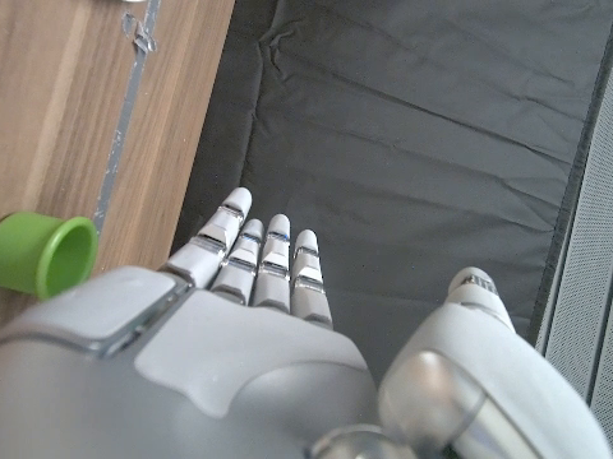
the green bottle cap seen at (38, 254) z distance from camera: 6 inches
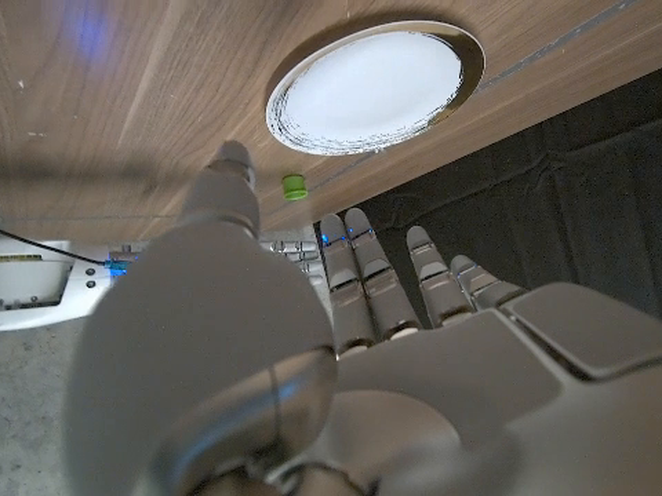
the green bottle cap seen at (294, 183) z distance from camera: 24 inches
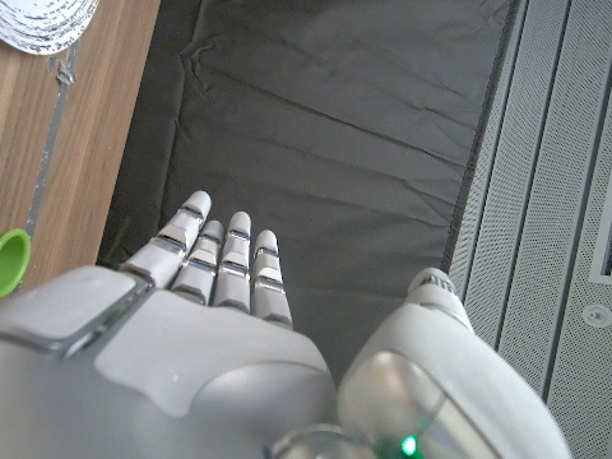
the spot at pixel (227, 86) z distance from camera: 23 inches
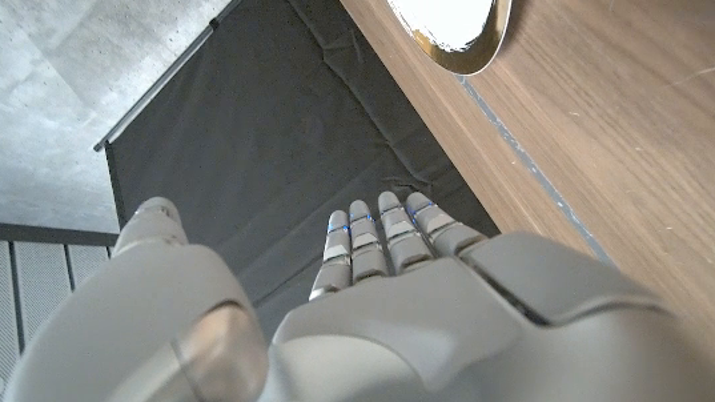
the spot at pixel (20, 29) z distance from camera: 27 inches
